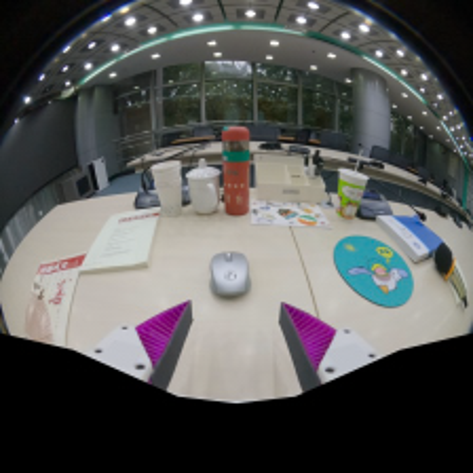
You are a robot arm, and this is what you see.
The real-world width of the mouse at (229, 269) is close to 5.3 centimeters.
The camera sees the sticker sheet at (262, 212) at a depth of 49.7 centimeters.
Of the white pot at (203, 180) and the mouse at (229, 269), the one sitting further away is the white pot.
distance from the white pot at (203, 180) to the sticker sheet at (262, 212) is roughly 18.0 centimeters
